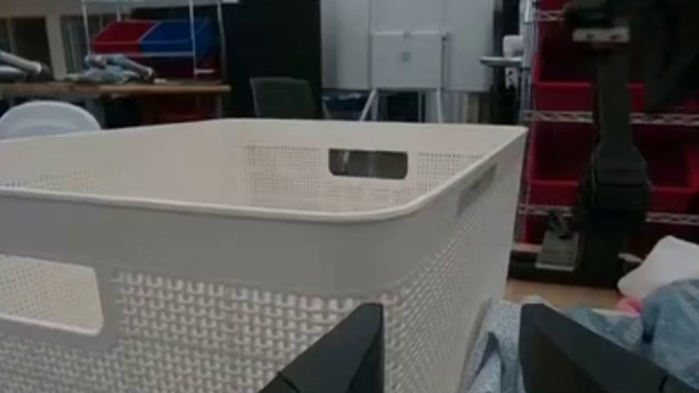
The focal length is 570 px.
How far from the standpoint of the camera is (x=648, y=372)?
0.233 ft

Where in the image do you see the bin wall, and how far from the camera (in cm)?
(176, 279), 18.5 cm

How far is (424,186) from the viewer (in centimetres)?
51.7

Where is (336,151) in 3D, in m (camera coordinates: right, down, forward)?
(-0.011, -0.042, 0.552)

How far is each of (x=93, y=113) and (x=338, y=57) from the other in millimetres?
2432

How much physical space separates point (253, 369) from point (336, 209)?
0.37 meters

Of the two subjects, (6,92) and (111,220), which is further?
(6,92)

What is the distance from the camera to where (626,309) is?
59.9 cm

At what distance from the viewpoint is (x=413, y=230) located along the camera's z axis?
17.3 cm

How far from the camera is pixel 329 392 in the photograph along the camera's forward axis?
0.07 meters

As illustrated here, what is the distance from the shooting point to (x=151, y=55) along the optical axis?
4.81 metres

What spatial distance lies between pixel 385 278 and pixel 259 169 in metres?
0.44

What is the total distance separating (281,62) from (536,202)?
92.72 inches

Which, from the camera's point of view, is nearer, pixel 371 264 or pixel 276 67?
pixel 371 264

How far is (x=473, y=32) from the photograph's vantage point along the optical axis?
4806mm

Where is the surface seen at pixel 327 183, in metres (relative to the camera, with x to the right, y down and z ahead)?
(-0.020, -0.012, 0.557)

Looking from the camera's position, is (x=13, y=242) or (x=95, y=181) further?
(x=95, y=181)

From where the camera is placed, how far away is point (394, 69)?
16.331ft
